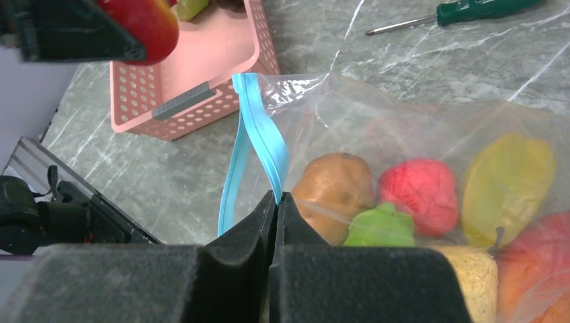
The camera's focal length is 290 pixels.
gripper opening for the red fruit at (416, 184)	0.059 metres
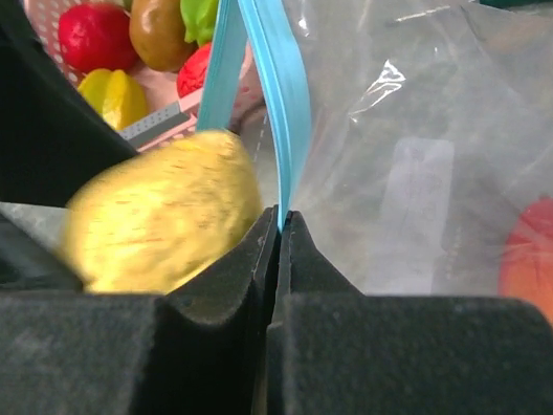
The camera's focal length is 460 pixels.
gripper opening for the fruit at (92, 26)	0.063 metres
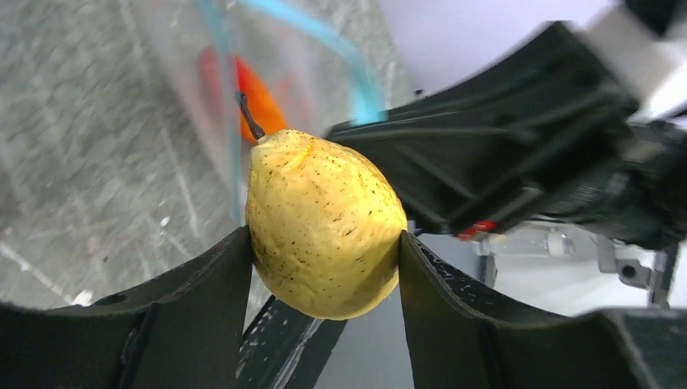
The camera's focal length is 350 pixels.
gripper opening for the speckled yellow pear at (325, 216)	0.060 metres
